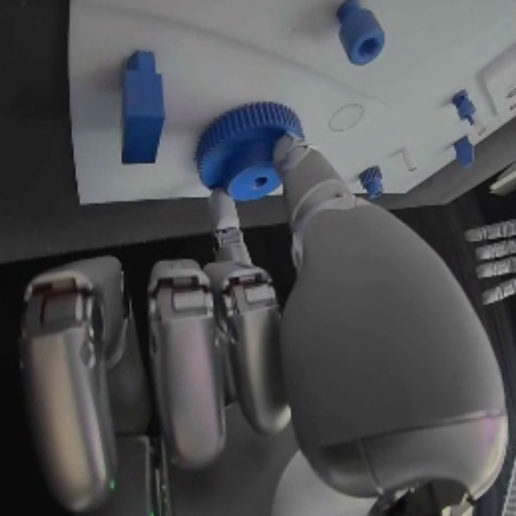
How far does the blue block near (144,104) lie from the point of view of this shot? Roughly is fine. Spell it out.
Seventy-one millimetres
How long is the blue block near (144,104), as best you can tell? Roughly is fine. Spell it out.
Thirty-one millimetres
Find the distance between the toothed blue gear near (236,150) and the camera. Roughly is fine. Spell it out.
One hundred twenty-nine millimetres
